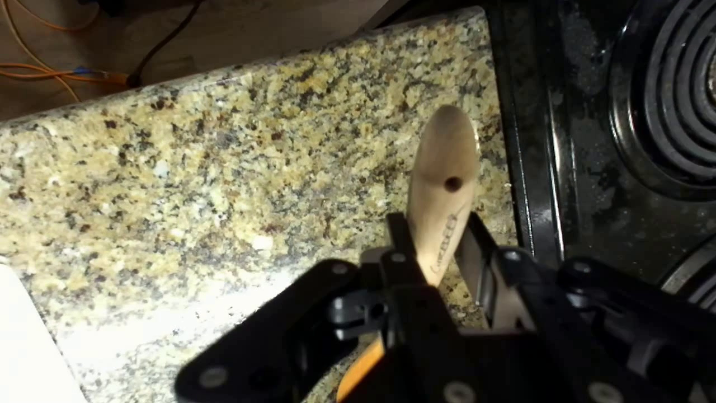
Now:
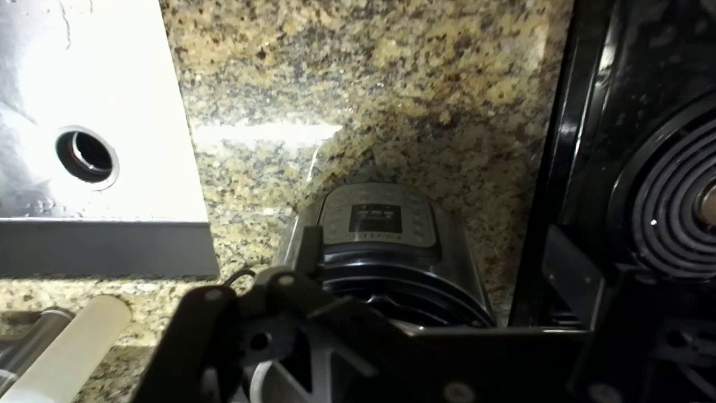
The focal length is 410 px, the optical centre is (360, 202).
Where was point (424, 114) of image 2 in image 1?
hidden
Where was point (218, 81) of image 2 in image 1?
[132, 371]
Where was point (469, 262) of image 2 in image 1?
out of view
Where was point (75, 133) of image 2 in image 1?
out of view
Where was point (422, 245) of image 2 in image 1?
out of view
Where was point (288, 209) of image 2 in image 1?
out of view
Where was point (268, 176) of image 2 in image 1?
out of view
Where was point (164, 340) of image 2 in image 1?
on the gripper
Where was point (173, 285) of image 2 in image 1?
out of view
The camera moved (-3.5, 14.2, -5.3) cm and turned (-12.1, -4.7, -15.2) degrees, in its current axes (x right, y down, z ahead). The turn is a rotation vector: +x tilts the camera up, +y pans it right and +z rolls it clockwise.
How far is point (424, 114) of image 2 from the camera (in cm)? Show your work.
In image 1: hidden, so can't triangulate
Depth: about 44.0 cm
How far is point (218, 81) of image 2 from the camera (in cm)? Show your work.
In image 1: (132, 371)
Lens distortion: small
With the camera's turn undone = (132, 371) rotated by (12.1, 4.7, 15.2) degrees = (161, 218)
Shift in y = 218 - 81 = 137 px
Pixels from centre = 218 - 202 = 16 px
Depth = (focal length * move down - pixels from centre * move ahead) / shift = (410 * 14.2 - 16 * (-5.3)) / 137 = (5822 - (-84.8)) / 137 = 5906.8 / 137 = 43.1 cm
